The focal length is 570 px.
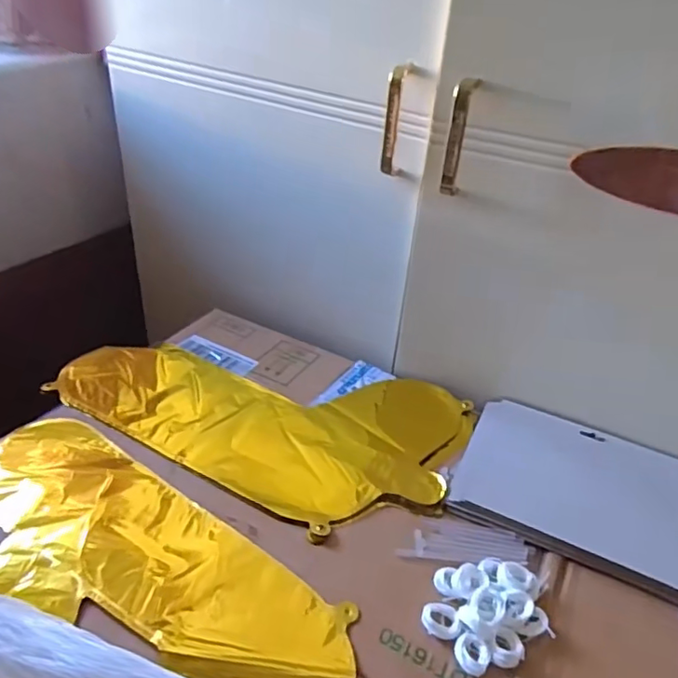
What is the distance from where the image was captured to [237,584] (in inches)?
17.06

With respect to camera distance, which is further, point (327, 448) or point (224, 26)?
point (224, 26)

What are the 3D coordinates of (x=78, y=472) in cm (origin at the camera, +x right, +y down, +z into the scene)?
(-23.0, 11.8, 50.6)

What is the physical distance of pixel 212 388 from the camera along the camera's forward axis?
63.1 cm

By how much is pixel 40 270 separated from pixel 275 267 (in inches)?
16.80

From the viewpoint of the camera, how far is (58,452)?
1.726 ft

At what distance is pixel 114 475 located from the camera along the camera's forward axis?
50.4 centimetres

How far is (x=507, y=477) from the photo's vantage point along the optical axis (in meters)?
0.538

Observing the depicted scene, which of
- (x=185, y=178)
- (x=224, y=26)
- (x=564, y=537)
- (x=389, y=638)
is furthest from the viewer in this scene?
(x=185, y=178)

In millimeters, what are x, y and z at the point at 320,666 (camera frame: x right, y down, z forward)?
(-12, 221, 388)

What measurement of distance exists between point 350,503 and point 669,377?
414 mm

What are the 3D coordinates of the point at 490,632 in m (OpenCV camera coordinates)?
(0.107, 0.209, 0.407)

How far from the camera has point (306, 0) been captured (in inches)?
31.25

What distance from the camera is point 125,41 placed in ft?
2.471

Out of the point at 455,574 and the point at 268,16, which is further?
the point at 268,16

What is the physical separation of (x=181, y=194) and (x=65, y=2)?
41.5cm

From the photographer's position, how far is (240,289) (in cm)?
106.2

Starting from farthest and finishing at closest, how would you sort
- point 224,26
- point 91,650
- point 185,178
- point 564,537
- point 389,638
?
1. point 185,178
2. point 224,26
3. point 564,537
4. point 389,638
5. point 91,650

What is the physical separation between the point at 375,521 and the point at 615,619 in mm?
196

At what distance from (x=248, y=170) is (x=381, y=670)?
79.9 centimetres

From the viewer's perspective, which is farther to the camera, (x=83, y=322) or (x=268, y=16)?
(x=83, y=322)

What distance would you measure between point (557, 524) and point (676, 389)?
0.272 metres

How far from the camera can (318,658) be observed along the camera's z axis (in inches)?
15.46
